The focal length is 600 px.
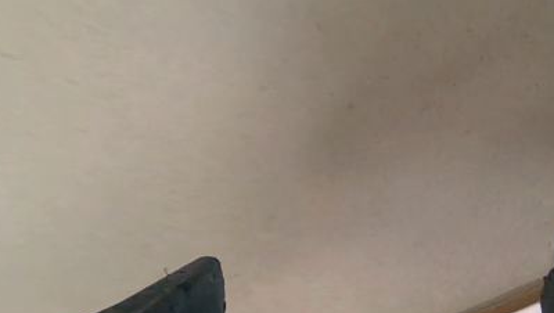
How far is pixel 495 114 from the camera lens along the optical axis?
0.181m

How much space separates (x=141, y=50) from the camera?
197mm

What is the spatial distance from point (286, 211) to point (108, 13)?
8.2cm

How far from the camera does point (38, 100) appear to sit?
0.694ft

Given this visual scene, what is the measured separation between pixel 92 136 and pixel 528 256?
0.153m

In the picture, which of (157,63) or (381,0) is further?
(157,63)

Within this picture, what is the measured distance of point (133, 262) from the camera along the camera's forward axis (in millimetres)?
229

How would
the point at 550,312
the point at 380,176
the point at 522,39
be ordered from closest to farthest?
the point at 550,312
the point at 522,39
the point at 380,176

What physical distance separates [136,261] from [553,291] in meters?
0.151

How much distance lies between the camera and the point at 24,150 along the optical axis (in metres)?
0.219

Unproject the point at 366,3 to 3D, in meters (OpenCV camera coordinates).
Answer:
(0.027, -0.045, 0.179)

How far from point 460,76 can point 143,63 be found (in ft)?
0.322

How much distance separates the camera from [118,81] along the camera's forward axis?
0.203m

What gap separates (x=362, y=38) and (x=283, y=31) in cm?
2.4

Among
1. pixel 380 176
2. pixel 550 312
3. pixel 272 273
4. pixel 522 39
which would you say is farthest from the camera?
pixel 272 273

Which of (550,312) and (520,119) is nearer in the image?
(550,312)

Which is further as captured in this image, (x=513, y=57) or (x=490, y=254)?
(x=490, y=254)

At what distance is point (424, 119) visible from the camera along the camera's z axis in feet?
0.614

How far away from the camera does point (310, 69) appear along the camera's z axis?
0.621 ft

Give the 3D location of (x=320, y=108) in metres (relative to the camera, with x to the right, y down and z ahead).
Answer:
(0.015, -0.015, 0.193)

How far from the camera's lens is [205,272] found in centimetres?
14.1

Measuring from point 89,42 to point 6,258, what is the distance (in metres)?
0.092

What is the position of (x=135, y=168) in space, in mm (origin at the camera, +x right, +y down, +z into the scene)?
(-46, 4, 214)
